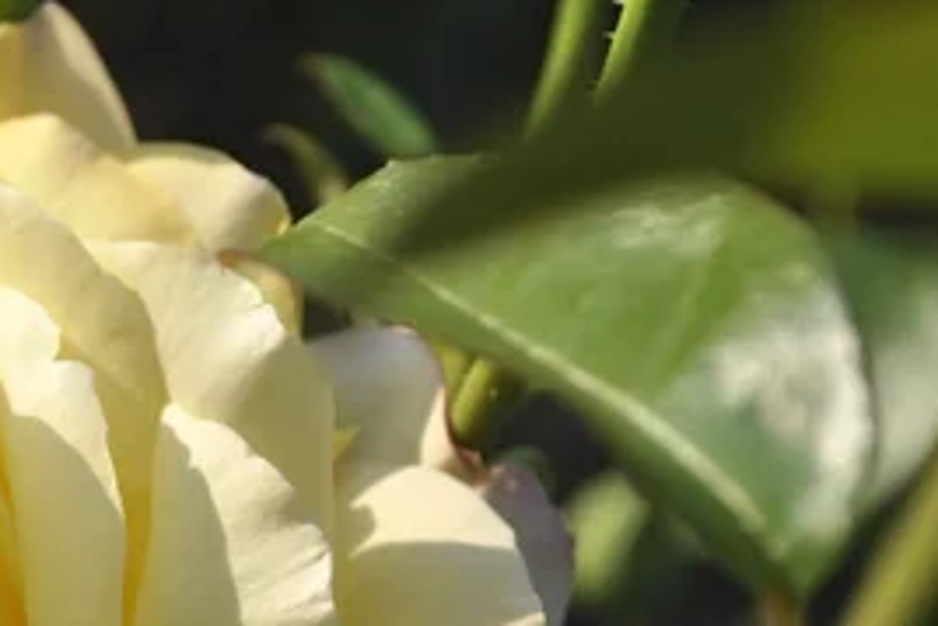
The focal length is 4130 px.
Operator: Report the depth value at the small green leaflet at [642, 340].
Robot: about 277 millimeters
Operator: Please report the distance between the lens and the surface at [887, 19].
Robot: about 197 millimeters
Operator: The surface at [176, 190] is further than the surface at [638, 396] by how much?
Robot: about 61 millimeters
Operator: Depth of the surface at [533, 540] from the viewer?
Robot: about 324 millimeters
Operator: Calculate the distance from the surface at [533, 540] to the small green leaflet at [642, 340].
Robot: about 50 millimeters
